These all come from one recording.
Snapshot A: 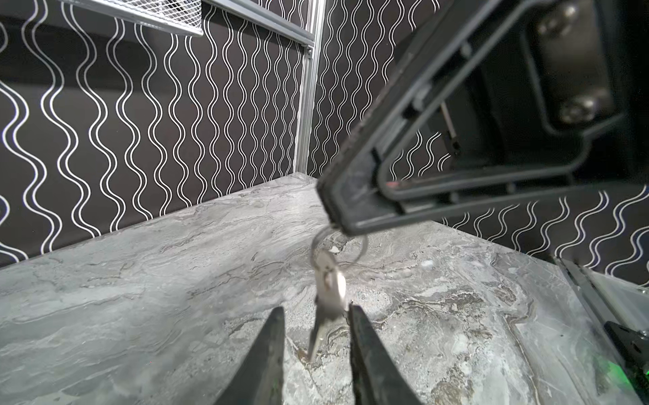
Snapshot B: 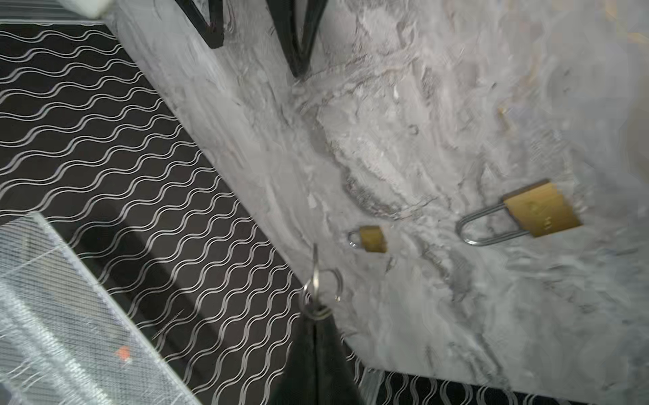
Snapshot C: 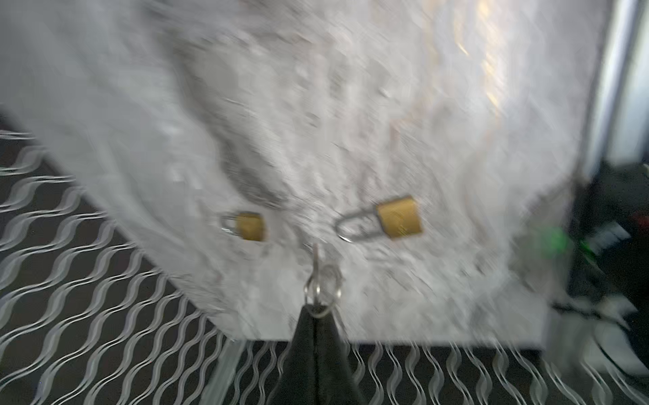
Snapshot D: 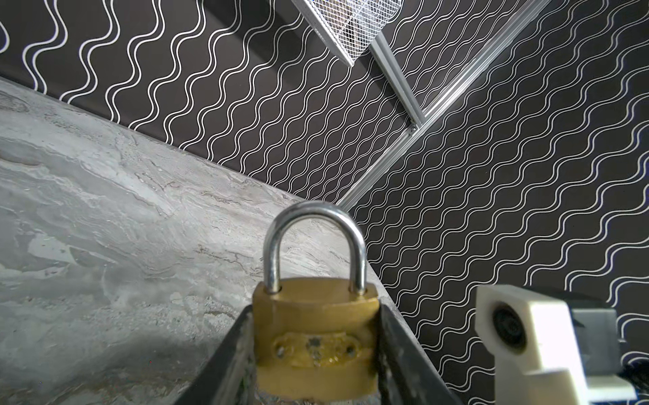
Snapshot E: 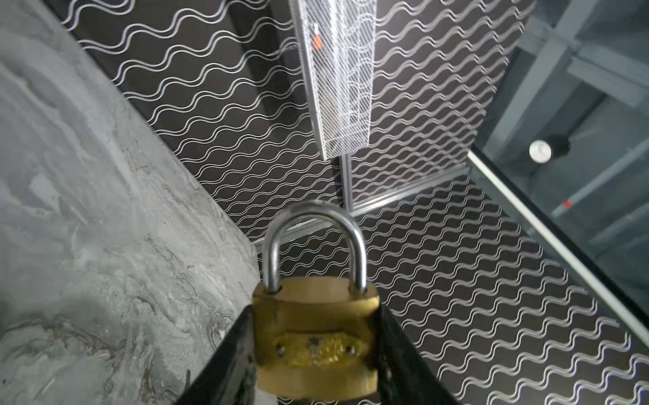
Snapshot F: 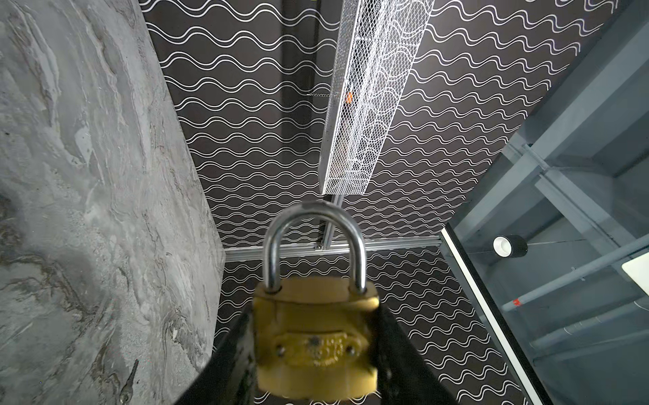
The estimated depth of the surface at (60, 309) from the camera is 0.21m.
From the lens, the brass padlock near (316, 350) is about 0.08m away.
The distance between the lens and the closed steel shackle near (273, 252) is 0.09m.
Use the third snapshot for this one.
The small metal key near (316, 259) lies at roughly 0.38m from the camera.
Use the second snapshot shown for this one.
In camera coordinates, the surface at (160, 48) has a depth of 0.50m.
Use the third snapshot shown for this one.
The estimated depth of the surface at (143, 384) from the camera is 0.48m.
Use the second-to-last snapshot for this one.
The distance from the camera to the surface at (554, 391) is 0.56m.
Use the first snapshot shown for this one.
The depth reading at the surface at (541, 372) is 0.27m.
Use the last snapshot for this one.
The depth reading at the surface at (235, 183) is 0.67m.
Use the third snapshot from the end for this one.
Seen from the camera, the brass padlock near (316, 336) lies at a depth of 0.08m.
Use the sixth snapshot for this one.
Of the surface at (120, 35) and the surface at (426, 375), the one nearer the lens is the surface at (426, 375).
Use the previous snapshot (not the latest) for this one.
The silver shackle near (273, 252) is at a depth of 0.08m.
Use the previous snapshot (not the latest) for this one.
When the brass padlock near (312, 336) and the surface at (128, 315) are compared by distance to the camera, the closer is the brass padlock near (312, 336).
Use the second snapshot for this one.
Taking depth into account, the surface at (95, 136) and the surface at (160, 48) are 0.24m apart.
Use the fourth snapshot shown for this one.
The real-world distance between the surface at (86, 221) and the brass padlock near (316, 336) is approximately 0.28m.
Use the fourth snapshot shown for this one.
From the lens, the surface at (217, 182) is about 0.43m away.
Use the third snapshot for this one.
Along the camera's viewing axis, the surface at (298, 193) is 0.33m out.
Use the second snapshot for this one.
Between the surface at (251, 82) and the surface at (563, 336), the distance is 0.60m.
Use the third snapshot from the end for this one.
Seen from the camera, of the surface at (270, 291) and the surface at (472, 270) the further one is the surface at (472, 270).
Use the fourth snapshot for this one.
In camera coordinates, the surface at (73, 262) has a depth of 0.20m.
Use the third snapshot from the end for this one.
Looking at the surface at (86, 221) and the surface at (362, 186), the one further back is the surface at (362, 186).
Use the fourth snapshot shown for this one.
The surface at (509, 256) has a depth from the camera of 0.53m.
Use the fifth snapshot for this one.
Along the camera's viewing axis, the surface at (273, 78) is 0.49m out.
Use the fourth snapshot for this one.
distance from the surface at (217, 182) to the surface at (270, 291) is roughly 0.40m
